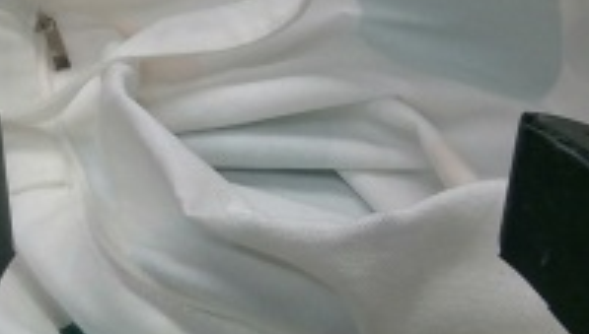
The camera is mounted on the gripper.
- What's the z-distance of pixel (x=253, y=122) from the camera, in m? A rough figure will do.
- That's 0.29 metres.
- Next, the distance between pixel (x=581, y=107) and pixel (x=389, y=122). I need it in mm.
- Roughly 72 millimetres in a straight line.
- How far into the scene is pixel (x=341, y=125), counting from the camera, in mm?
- It's 278 millimetres away.
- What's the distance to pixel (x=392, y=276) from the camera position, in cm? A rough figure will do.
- Roughly 17 centimetres.
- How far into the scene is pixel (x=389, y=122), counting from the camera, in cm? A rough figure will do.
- About 27 centimetres from the camera.
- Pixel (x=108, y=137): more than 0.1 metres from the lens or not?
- yes
